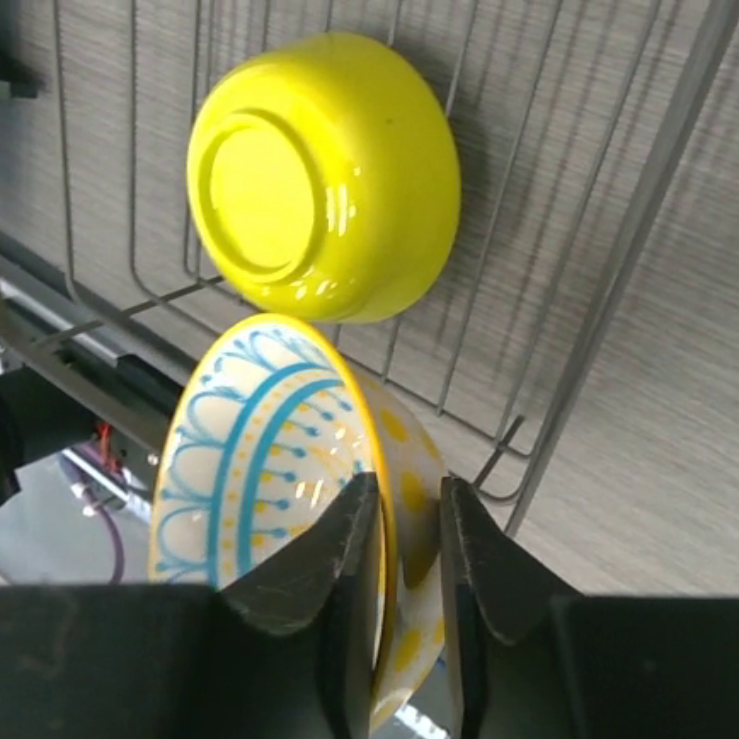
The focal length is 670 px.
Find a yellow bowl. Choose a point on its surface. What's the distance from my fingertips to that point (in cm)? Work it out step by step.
Where the fingertips would meet: at (410, 488), depth ≈ 14.9 cm
Yellow bowl: at (324, 186), depth ≈ 22.1 cm
Forward = object depth - fingertip depth = 22.1 - 14.9 = 7.2 cm
Right of the fingertips ≈ -3.0 cm
Down from the fingertips ≈ -9.2 cm
Total distance = √(forward² + right² + down²) = √(7.2² + (-3.0)² + (-9.2)²) = 12.1 cm
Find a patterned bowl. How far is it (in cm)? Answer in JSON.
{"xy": [274, 424], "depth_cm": 19.7}
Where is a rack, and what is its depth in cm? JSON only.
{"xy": [574, 101], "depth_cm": 23.5}
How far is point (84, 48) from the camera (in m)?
0.36
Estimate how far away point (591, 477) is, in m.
0.29
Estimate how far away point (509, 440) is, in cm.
29.5
